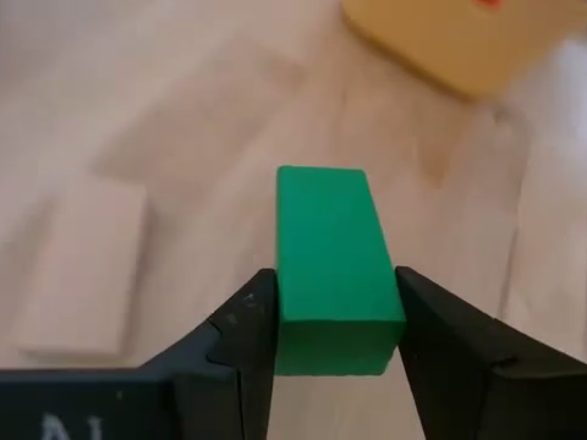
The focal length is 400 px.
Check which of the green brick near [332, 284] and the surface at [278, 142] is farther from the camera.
Between the green brick near [332, 284] and the surface at [278, 142], the object deeper in the scene is the surface at [278, 142].
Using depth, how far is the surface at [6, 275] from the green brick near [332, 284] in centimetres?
The vector from the surface at [6, 275] to the green brick near [332, 284] has a length of 10.9 cm.
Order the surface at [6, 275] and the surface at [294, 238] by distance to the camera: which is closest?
For the surface at [6, 275] versus the surface at [294, 238], closer to the camera is the surface at [294, 238].
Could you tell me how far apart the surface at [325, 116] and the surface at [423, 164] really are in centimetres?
The real-world distance between the surface at [325, 116] and the surface at [423, 164] is approximately 5.8 cm.
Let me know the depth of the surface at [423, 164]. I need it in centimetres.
The camera is separated from the surface at [423, 164] by 21.1 cm.
